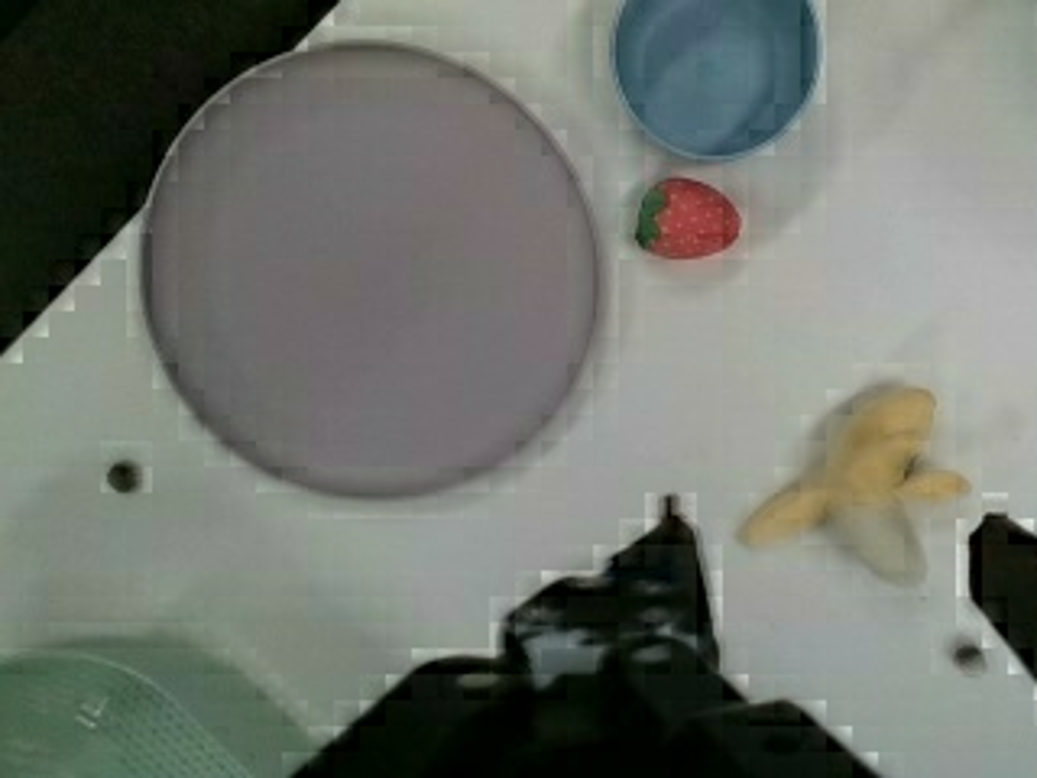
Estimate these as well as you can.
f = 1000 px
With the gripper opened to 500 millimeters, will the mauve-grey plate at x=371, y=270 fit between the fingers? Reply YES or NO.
YES.

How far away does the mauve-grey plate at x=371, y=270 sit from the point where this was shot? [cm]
56.9 centimeters.

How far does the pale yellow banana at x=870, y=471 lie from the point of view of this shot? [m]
0.576 meters.

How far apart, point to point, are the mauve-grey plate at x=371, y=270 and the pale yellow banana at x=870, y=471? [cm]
30.8 centimeters.

